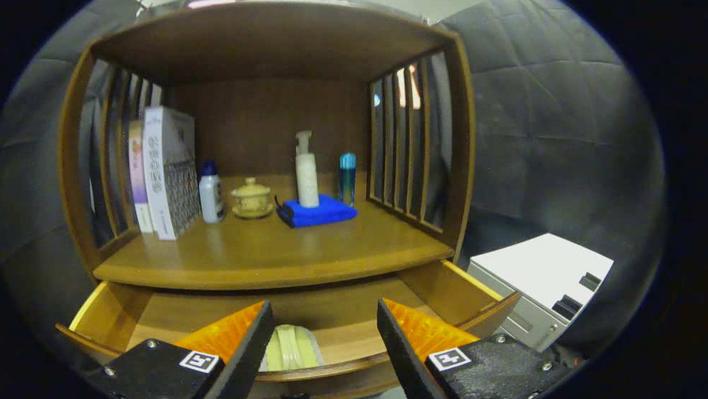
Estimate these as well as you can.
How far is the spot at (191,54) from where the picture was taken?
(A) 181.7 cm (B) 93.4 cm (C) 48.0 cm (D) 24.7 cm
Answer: D
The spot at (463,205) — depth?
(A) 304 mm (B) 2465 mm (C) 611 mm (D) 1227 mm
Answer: A
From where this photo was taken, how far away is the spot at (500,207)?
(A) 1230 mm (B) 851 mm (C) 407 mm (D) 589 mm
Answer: B
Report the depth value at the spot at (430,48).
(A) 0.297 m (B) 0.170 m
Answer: A
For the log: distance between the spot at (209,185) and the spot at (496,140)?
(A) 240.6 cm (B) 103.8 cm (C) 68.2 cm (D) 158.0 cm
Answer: B
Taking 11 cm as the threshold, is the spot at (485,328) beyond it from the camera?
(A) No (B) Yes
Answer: B
